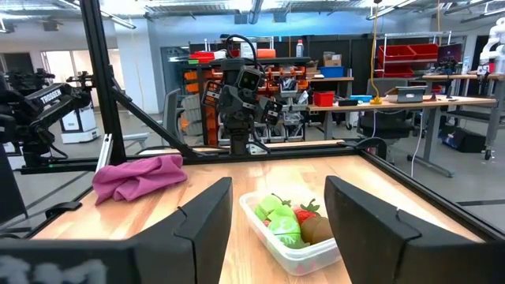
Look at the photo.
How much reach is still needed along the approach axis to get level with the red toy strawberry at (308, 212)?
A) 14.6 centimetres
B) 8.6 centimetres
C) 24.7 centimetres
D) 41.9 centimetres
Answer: C)
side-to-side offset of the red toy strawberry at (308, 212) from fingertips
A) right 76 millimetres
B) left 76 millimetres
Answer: A)
